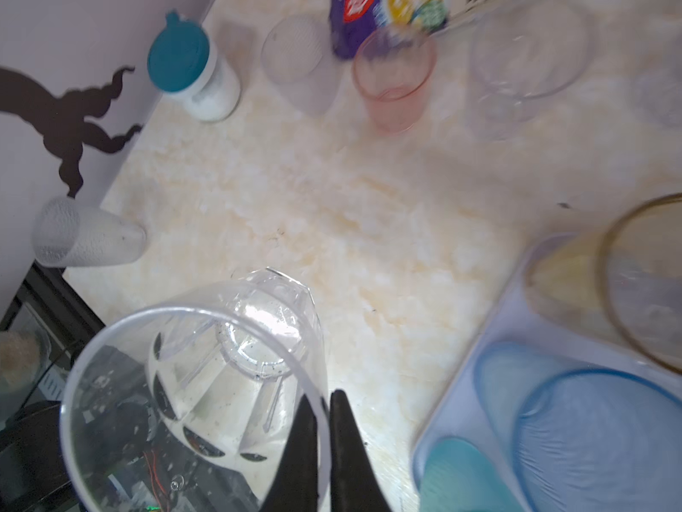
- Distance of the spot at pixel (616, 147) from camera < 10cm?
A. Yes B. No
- B. No
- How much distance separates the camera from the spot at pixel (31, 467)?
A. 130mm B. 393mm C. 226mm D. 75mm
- C. 226mm
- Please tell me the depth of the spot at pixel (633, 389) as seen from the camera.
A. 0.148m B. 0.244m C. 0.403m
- A. 0.148m
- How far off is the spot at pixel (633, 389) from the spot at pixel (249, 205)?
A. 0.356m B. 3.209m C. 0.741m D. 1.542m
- A. 0.356m
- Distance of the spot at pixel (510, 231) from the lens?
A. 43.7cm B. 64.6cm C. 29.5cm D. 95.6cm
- C. 29.5cm
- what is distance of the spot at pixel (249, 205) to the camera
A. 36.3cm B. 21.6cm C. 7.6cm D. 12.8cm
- A. 36.3cm
